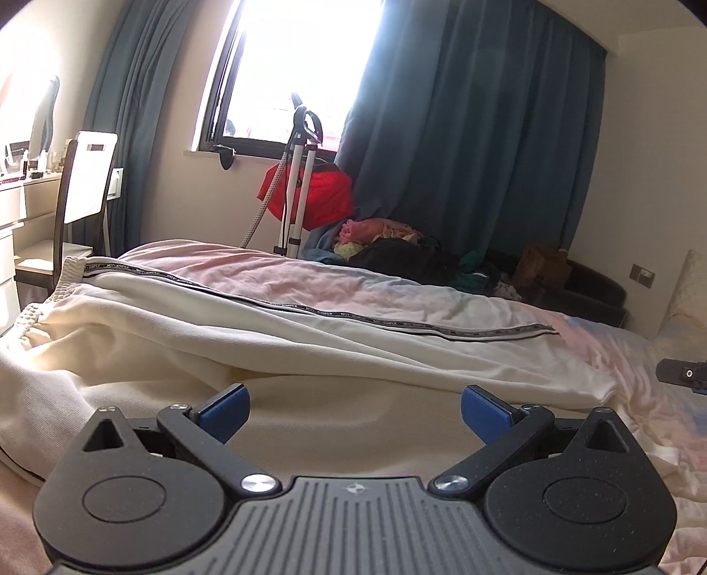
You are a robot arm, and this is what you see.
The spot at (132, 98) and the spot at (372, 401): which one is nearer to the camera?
Going with the spot at (372, 401).
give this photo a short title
cream garment on a bed
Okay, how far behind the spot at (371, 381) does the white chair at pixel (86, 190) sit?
I'd say 23.2 inches.
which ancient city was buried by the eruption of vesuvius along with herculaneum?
pompeii
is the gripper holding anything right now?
no, its jaws are open and nothing is between the tips.
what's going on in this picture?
an open gripper faces a pale piece of clothing laid out on a bed, with a bright window and blue curtains behind it.
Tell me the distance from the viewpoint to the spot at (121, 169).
It's about 50.0 inches away.
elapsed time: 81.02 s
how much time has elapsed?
81.02 seconds have elapsed.
